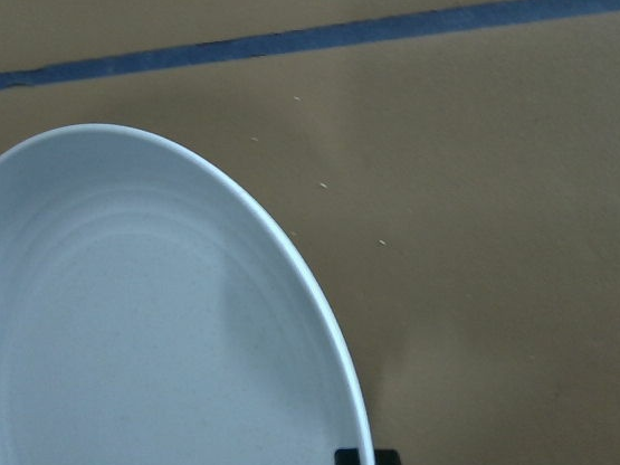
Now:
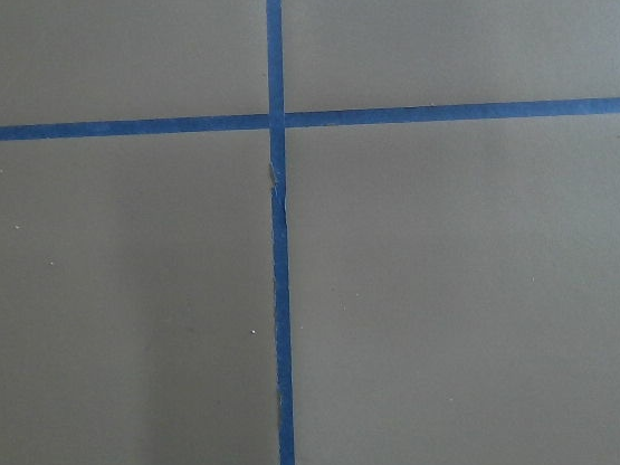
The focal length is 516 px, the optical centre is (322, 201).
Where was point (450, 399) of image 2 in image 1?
out of view
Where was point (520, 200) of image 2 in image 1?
out of view
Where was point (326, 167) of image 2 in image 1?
out of view
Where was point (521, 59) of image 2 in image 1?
out of view
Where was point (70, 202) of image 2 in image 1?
[414, 142]
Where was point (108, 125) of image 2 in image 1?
[476, 13]
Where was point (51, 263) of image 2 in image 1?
[385, 240]
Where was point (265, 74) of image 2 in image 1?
out of view
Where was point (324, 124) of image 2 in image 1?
out of view
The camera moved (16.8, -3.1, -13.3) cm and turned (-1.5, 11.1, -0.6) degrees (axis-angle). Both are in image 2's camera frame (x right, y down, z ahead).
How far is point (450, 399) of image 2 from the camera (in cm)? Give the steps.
In image 1: out of view, so can't triangulate
Depth ≈ 34.0 cm
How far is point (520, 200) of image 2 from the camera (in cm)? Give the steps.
In image 1: out of view, so can't triangulate
Depth ≈ 34.1 cm
